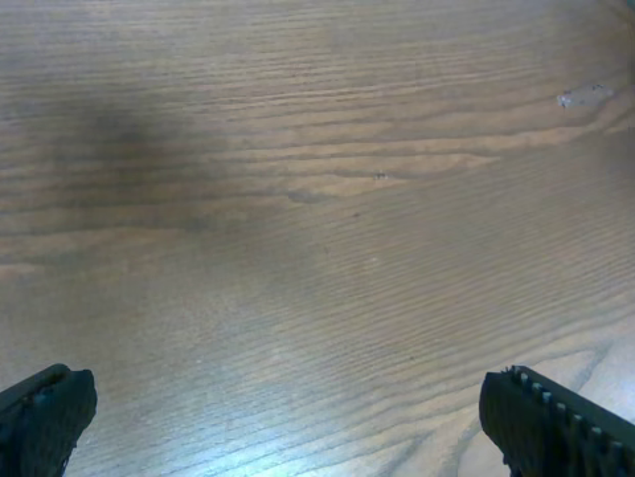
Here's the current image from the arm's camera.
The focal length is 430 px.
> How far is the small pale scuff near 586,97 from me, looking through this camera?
0.460m
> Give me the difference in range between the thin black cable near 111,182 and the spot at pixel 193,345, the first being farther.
I can't see the thin black cable here.
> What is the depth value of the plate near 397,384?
I can't answer that: there isn't a plate in the photo.
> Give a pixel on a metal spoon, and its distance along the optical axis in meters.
There isn't a metal spoon in this view.
